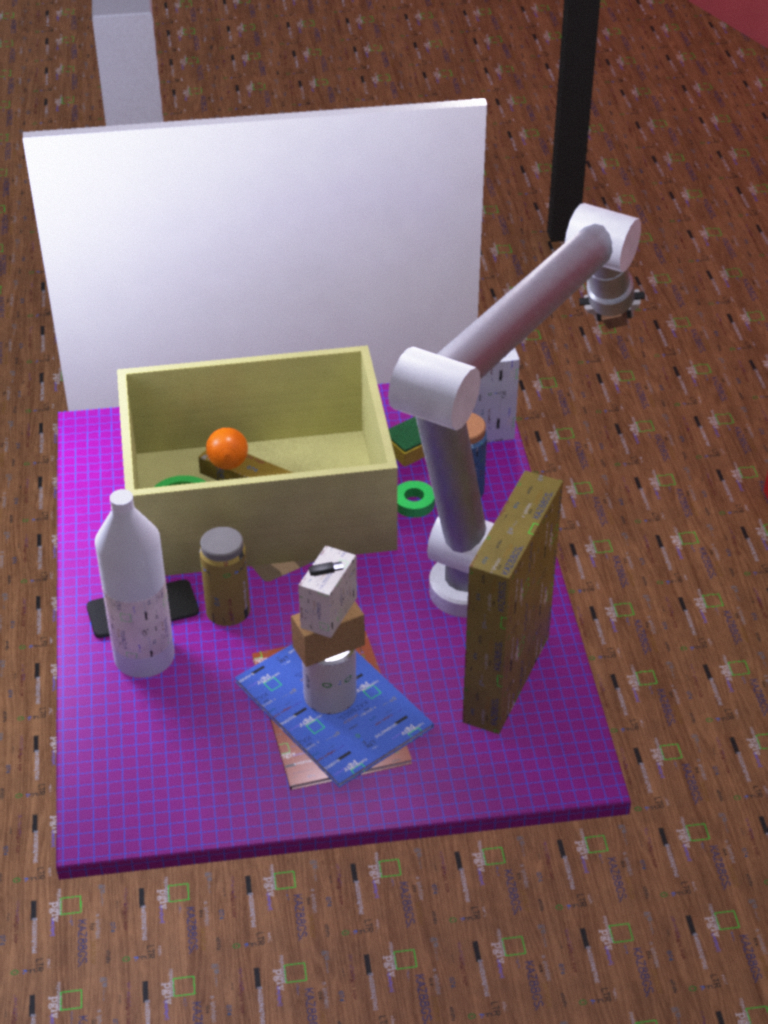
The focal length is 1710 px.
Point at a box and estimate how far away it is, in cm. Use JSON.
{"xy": [327, 646], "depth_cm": 228.2}
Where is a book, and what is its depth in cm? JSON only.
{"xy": [343, 732], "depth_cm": 234.8}
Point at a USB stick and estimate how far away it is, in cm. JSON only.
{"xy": [325, 568], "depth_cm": 221.2}
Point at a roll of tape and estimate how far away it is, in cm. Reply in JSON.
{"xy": [415, 506], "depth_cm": 268.5}
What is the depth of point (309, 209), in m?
3.010
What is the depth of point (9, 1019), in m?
3.018
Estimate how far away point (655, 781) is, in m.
3.400
